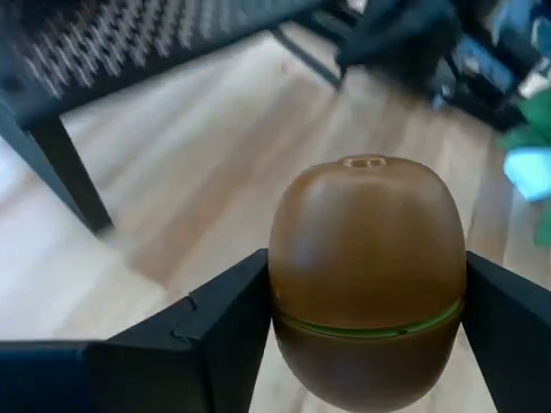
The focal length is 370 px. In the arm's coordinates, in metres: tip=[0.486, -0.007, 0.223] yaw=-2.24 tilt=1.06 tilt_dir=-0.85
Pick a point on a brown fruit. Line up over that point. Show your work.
Brown fruit: at (367, 251)
Spot straight below the gripper: (365, 275)
Error right in the image ≈ -0.012 m
Error up in the image ≈ -0.012 m (as if seen from straight overhead; perspective puts the point's pixel above the landing spot)
Image right, in the arm's axes = (cos(yaw), sin(yaw)) = (cos(-2.24), sin(-2.24)) = (-0.620, -0.784)
Image up, in the arm's axes = (-sin(yaw), cos(yaw)) = (0.784, -0.620)
Move = error right · image right + error up · image up = -0.012 · (-0.620, -0.784) + (-0.012) · (0.784, -0.620) = (-0.002, 0.017) m
New position = tip + move = (0.486, -0.007) + (-0.002, 0.017) = (0.484, 0.010) m
Length of the move = √((-0.002)² + 0.017²) = 0.017 m
Lined up already (within 0.02 m)? 0.017 < 0.02, so yes
